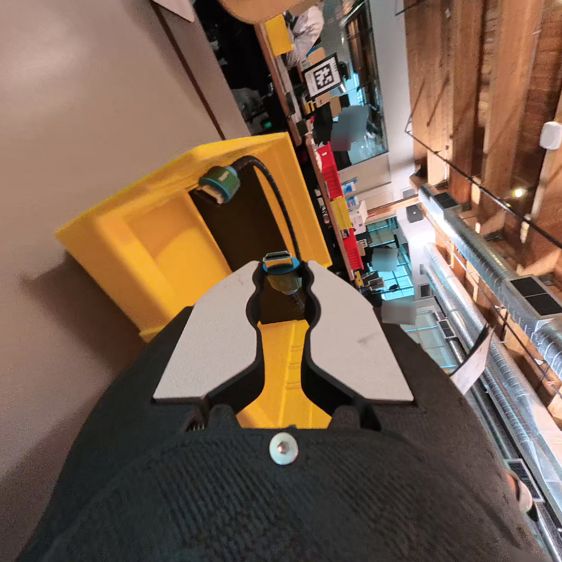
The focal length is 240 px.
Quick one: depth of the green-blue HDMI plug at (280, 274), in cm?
12.5 cm
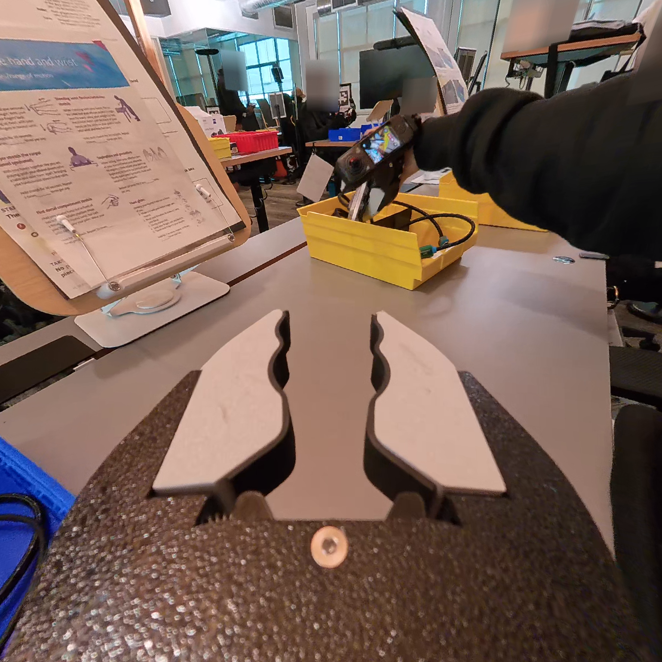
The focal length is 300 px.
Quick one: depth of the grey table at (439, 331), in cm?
42.9 cm
